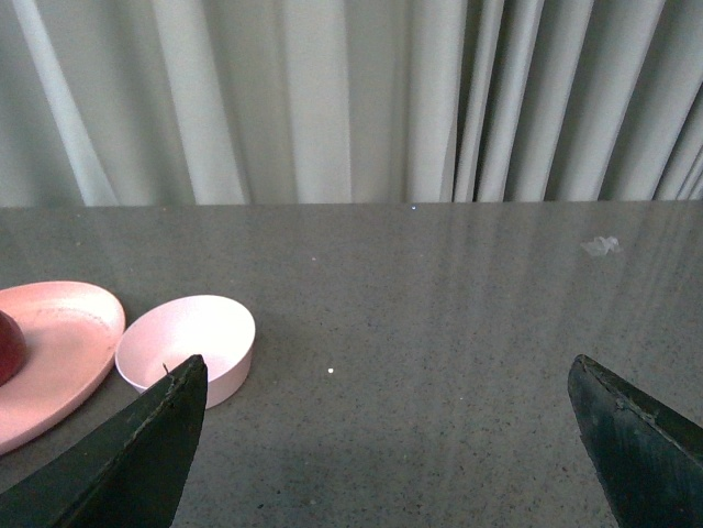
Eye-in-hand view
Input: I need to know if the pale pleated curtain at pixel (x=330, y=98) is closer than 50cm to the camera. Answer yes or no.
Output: No.
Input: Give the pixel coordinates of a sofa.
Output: Not in this picture.
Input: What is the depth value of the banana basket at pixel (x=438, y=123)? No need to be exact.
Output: No banana basket in this image.
